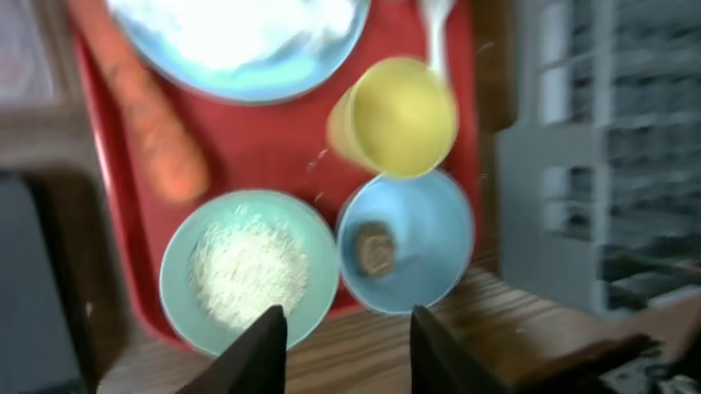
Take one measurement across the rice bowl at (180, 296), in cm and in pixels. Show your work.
True size ≈ 12.1 cm
Edges: (159, 279), (338, 263)
Size in pixels = sqrt((338 - 159)^2 + (279 - 263)^2) = 180 px
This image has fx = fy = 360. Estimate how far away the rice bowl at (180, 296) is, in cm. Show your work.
Distance = focal length * true size / size in pixels = 360 * 12.1 / 180 = 24.2 cm
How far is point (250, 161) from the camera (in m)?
0.277
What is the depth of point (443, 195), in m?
0.297
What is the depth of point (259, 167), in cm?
28.0
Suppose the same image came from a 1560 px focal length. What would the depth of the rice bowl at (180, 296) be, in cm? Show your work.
Distance = focal length * true size / size in pixels = 1560 * 12.1 / 180 = 104.9 cm
